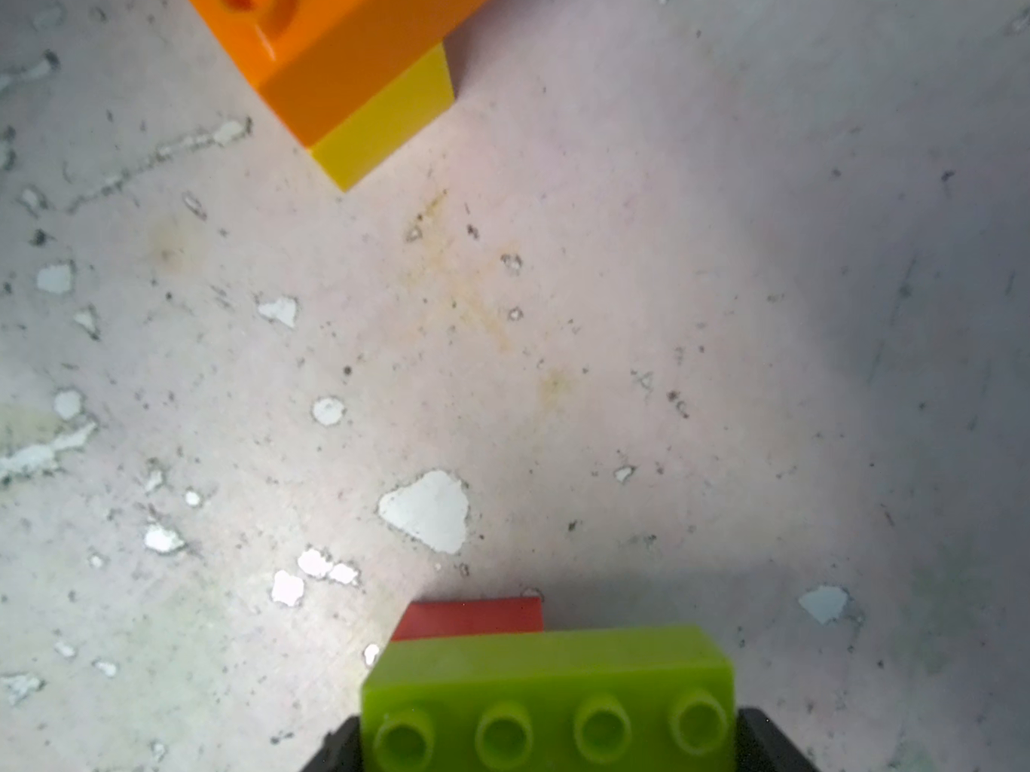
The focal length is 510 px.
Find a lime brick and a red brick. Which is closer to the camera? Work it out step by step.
Lime brick: pixel (546, 750), depth ≈ 8.5 cm
Red brick: pixel (475, 618), depth ≈ 11.6 cm
Depths: 8.5 < 11.6
Closer to the camera: lime brick
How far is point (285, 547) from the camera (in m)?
0.12
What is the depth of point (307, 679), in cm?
12.3
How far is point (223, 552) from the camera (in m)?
0.12
